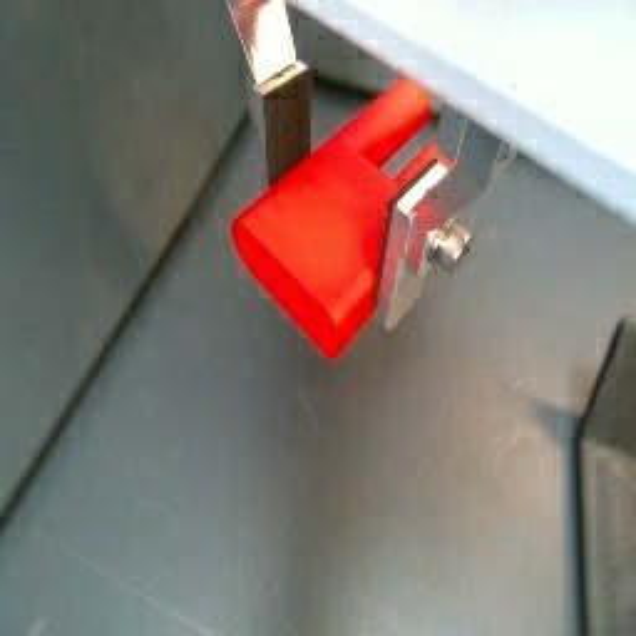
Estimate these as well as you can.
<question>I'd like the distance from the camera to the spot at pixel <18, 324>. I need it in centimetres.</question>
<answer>15.0 cm</answer>
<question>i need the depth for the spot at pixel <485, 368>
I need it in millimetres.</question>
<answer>184 mm</answer>
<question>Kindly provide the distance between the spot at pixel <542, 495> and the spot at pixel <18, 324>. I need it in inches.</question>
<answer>8.5 in</answer>
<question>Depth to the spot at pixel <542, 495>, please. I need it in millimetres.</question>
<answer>159 mm</answer>
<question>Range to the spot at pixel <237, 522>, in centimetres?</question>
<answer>15.1 cm</answer>
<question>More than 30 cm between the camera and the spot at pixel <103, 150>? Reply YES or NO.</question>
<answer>NO</answer>
